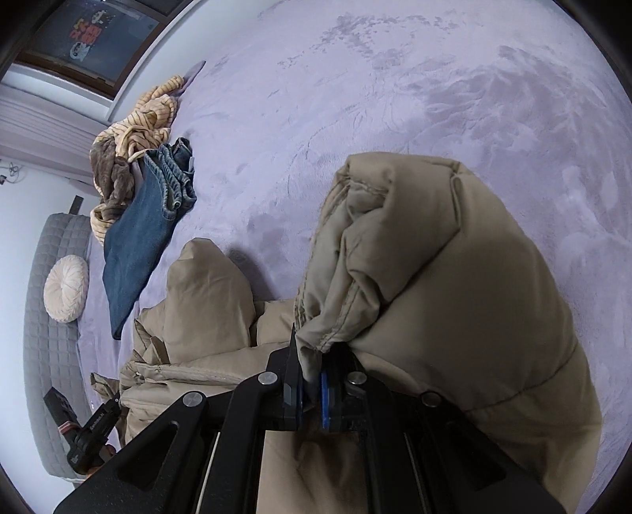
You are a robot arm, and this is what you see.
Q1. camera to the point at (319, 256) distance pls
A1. 0.093 metres

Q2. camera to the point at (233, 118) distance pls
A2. 0.343 metres

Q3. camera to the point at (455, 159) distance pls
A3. 0.128 metres

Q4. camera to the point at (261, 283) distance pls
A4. 0.196 metres

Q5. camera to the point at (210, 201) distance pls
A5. 0.295 metres

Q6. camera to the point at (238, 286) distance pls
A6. 0.169 metres

